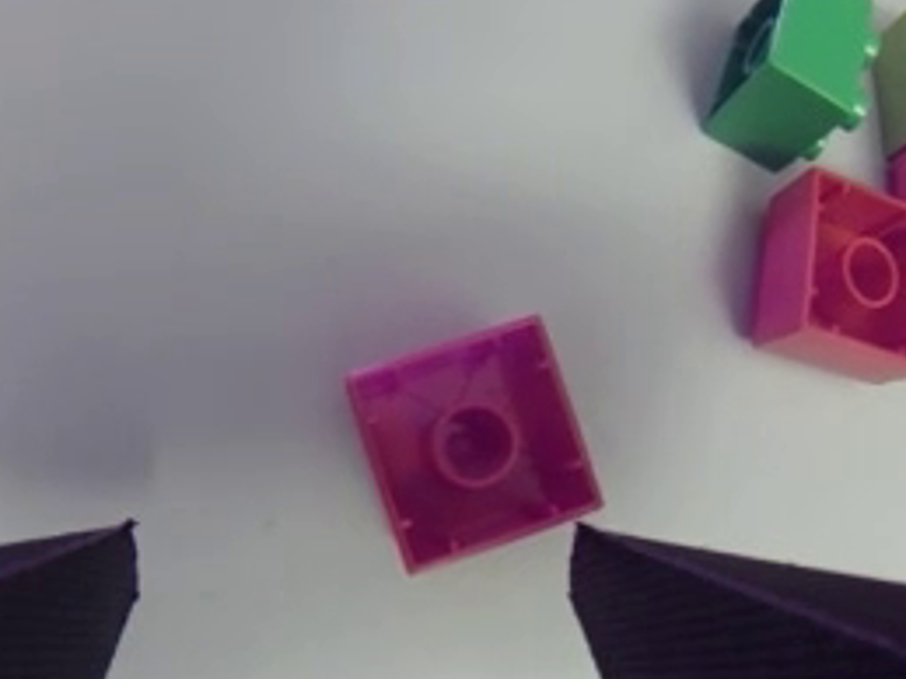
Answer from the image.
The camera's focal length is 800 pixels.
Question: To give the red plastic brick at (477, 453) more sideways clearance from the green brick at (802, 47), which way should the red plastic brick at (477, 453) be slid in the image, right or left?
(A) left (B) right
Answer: A

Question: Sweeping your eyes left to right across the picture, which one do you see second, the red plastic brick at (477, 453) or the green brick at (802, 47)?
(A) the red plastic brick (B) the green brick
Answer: B

